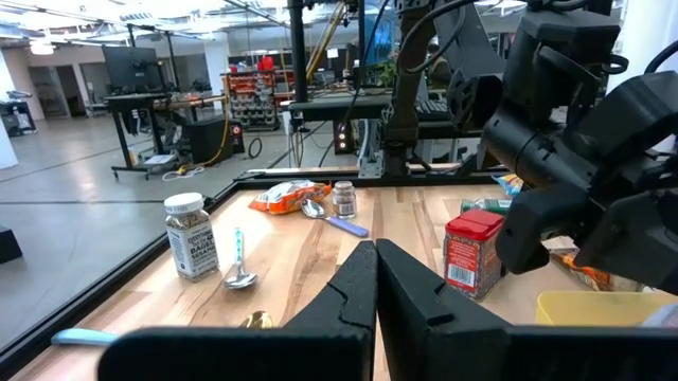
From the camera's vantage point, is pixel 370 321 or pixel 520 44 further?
pixel 520 44

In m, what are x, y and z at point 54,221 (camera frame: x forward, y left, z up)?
(2.998, 2.541, -0.247)

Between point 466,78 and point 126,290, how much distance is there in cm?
47.5

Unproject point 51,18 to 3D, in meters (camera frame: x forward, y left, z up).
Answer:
(4.571, 3.910, 2.359)

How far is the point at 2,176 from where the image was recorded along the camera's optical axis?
174.78 inches

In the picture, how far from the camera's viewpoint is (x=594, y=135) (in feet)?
0.764

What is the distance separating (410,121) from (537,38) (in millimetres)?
436

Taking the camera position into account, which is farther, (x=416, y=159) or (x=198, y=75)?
(x=198, y=75)

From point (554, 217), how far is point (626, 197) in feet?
0.226

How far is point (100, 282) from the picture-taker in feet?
1.401

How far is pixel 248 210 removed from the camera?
0.677 meters

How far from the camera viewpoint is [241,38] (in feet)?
15.803

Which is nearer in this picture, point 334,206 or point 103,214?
point 334,206

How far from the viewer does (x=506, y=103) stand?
302 mm

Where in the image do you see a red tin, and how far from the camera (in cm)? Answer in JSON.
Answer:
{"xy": [471, 249], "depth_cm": 35.5}

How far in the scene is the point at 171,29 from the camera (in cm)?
468.4

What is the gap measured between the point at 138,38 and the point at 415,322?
595.0cm

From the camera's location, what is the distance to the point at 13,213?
3213 mm
